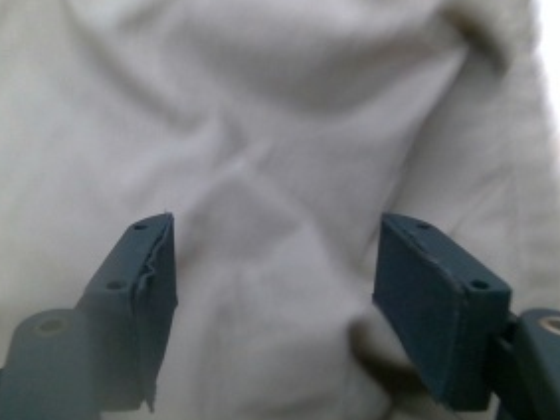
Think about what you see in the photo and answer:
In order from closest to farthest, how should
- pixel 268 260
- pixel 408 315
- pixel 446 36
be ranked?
pixel 408 315 → pixel 268 260 → pixel 446 36

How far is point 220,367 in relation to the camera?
118 millimetres

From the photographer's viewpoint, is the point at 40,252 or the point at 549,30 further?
the point at 549,30

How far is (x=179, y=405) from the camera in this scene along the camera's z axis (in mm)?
113

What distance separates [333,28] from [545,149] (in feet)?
0.275

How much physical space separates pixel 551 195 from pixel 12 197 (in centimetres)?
18.3

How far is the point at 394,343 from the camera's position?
3.78 inches

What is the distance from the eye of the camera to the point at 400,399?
9.3 centimetres

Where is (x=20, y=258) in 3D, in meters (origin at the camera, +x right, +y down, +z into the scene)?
(-0.088, 0.016, 0.137)

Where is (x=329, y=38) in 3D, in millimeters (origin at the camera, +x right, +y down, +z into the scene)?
(18, -63, 162)

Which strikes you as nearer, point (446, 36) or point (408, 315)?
point (408, 315)

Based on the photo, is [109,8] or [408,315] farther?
[109,8]

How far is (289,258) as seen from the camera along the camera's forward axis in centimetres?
13.4

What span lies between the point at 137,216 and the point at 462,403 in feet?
0.356

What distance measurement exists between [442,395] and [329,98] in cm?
11.2

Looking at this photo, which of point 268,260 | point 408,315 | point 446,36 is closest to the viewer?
point 408,315

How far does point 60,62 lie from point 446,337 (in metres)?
0.189

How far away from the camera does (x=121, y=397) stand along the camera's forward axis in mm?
71

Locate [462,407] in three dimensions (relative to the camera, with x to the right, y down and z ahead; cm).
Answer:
(3.1, 3.4, 7.7)

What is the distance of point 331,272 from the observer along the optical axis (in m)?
0.124

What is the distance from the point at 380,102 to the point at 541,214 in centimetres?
6.3

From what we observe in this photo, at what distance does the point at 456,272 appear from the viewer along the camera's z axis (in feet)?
0.252

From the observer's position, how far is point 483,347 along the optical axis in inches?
2.92
